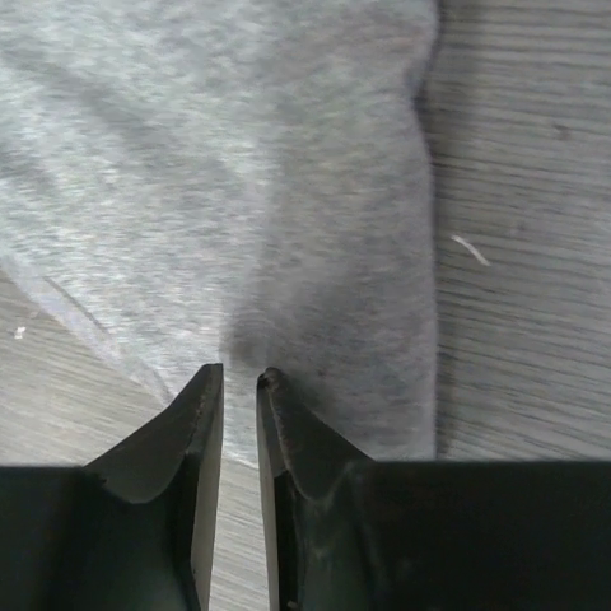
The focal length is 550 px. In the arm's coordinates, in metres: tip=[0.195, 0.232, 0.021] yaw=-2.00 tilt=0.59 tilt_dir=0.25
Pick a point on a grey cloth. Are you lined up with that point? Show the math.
Grey cloth: pixel (166, 145)
Where the gripper would land: (250, 362)
Gap right in the picture ≈ -0.021 m
Gap up in the picture ≈ 0.060 m
Picture right, in the arm's axes = (cos(yaw), sin(yaw)) = (cos(-2.00), sin(-2.00)) = (-0.416, -0.909)
Picture up, in the arm's axes = (-sin(yaw), cos(yaw)) = (0.909, -0.416)
Move = gap right × picture right + gap up × picture up = -0.021 × (-0.416, -0.909) + 0.060 × (0.909, -0.416) = (0.063, -0.006) m
New position = tip + move = (0.195, 0.232) + (0.063, -0.006) = (0.258, 0.226) m
Length of the move = √(0.063² + (-0.006)²) = 0.063 m
Lined up (within 0.02 m)? 0.063 ≥ 0.02, so no
